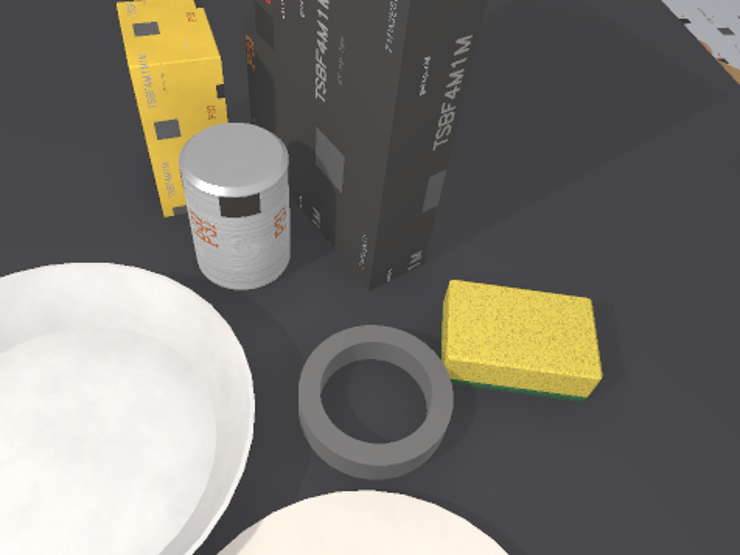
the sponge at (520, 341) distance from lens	17.8 inches
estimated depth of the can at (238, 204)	16.7 inches
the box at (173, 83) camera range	17.5 inches
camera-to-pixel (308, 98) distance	18.1 inches
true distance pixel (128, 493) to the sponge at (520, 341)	10.8 inches
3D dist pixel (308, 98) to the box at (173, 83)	3.7 inches
